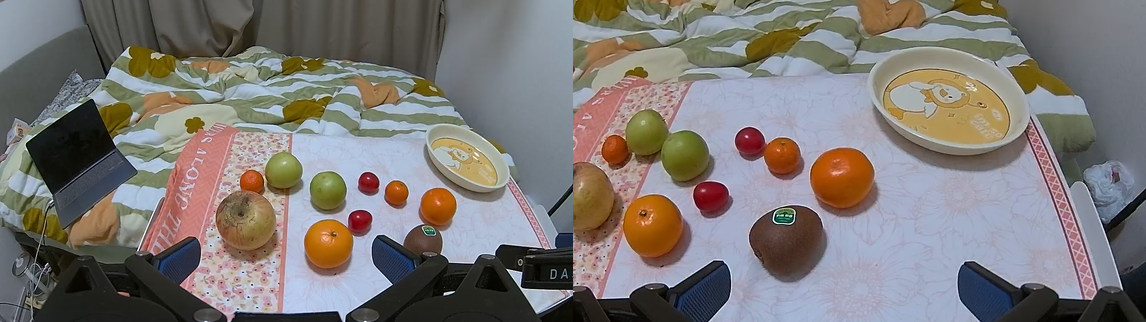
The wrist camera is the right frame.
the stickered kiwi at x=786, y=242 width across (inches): 2.4
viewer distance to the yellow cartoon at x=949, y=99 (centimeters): 43.6
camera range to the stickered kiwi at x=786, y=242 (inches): 10.9
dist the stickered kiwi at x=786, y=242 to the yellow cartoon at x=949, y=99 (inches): 11.3
